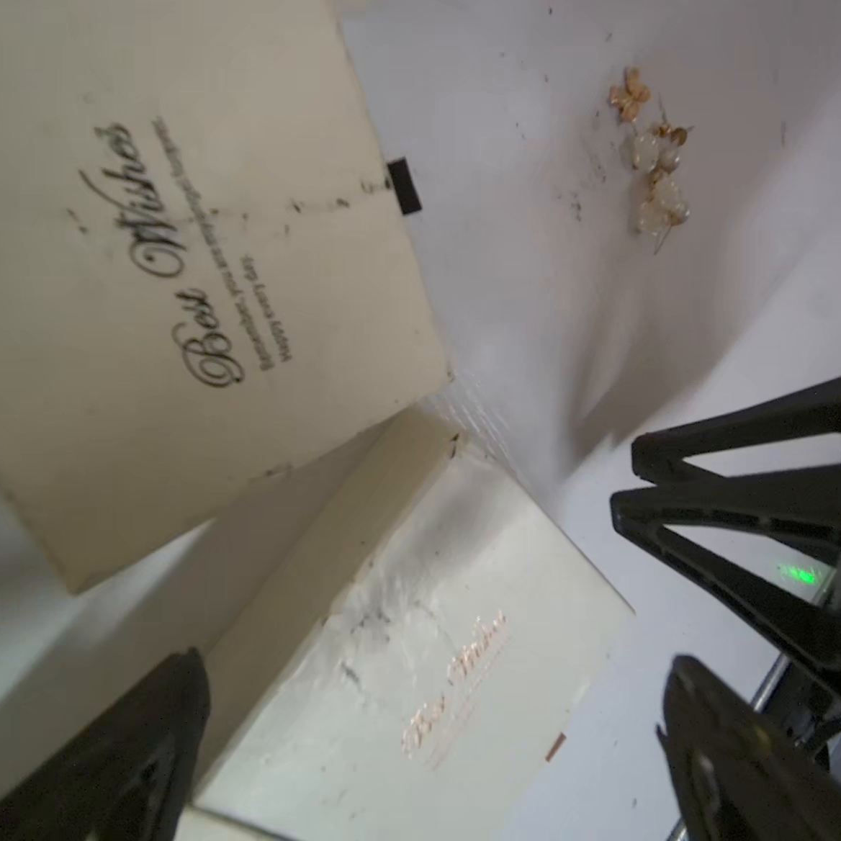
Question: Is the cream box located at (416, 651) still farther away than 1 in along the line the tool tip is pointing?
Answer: no

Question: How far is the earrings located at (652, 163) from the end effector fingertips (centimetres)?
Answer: The fingertips are 16.4 cm from the earrings located at (652, 163).

